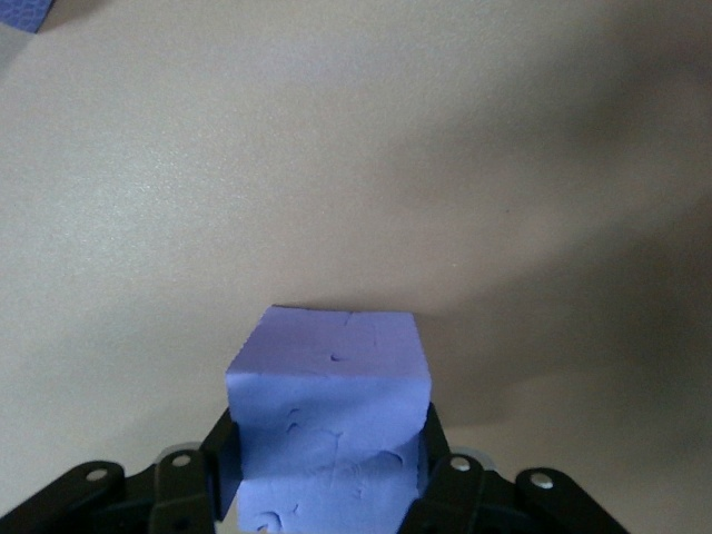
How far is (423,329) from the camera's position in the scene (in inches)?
7.16

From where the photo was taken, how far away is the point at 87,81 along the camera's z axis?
166 mm

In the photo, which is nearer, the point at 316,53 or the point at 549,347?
the point at 316,53

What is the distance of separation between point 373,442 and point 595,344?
10.6 cm

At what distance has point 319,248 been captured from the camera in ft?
0.579

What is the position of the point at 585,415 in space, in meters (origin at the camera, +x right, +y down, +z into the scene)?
(0.099, 0.063, 0.187)

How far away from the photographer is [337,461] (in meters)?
0.138

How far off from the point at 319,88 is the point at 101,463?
0.454ft

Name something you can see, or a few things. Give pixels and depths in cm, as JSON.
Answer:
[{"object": "purple block", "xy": [329, 412], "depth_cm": 13.3}]

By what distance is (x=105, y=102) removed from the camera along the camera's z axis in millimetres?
167

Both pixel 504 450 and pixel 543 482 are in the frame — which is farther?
pixel 504 450

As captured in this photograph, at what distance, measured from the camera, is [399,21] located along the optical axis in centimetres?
15.4

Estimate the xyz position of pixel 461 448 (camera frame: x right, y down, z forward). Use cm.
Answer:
(4.5, 7.8, 18.9)

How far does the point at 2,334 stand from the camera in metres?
0.195

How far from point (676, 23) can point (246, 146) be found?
0.160 metres

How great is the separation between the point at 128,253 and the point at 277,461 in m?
0.109

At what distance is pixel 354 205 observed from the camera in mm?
171

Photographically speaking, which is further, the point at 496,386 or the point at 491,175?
the point at 496,386
